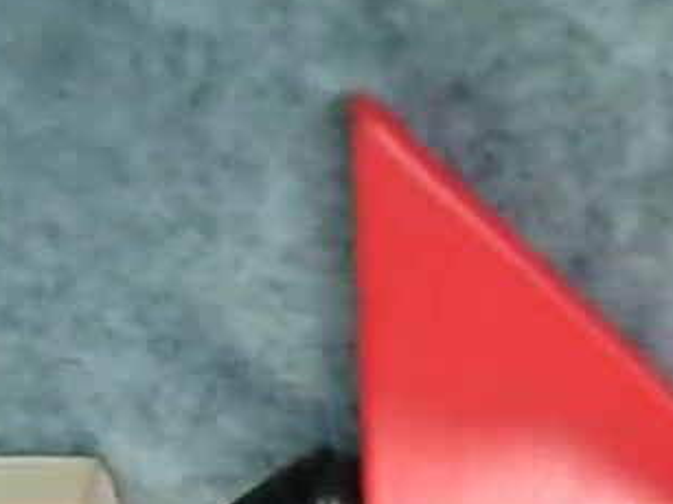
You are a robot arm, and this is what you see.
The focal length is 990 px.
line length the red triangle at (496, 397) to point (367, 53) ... 3.5 centimeters
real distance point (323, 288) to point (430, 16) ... 3.1 centimeters
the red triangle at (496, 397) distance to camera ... 9.6 centimeters
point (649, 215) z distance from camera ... 9.4 centimeters
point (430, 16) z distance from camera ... 8.7 centimeters
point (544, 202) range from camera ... 9.5 centimeters
